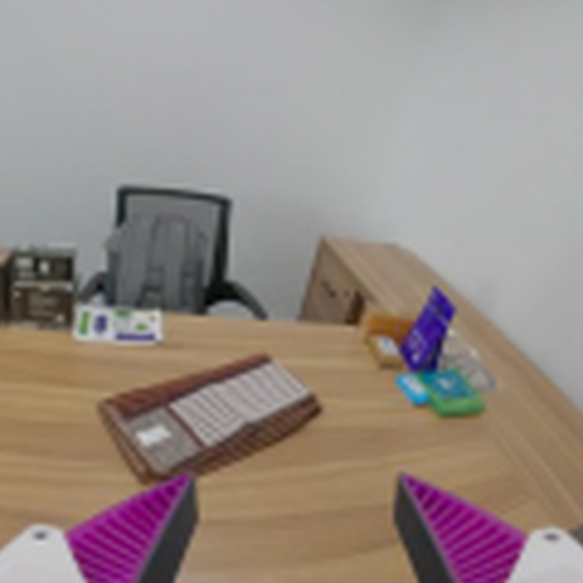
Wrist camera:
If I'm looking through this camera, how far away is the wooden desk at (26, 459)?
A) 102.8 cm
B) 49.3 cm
B
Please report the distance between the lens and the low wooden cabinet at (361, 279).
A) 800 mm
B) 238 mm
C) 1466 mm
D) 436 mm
C
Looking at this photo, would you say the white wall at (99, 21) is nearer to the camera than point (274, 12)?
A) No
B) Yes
B
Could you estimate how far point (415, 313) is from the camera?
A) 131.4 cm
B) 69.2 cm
A
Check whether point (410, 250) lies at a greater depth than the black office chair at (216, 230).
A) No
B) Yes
B
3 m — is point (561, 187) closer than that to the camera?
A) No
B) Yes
B
